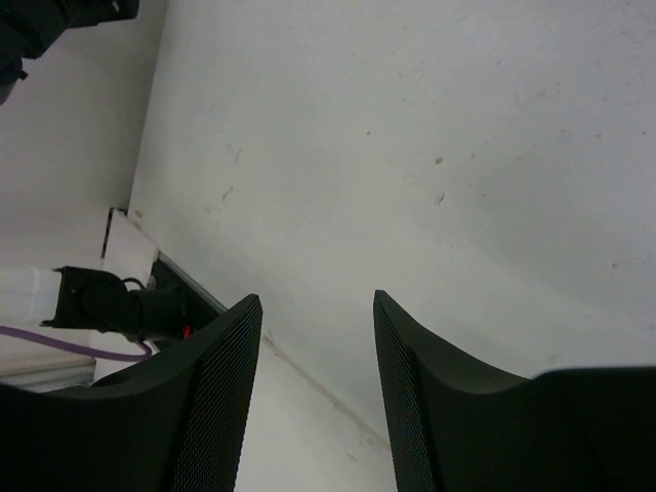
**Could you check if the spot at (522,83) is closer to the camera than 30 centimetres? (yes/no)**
Yes.

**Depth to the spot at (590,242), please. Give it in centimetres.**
21.5 centimetres.

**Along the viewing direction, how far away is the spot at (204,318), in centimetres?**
46.6 centimetres.

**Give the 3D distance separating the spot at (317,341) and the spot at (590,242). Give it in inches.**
8.7 inches.

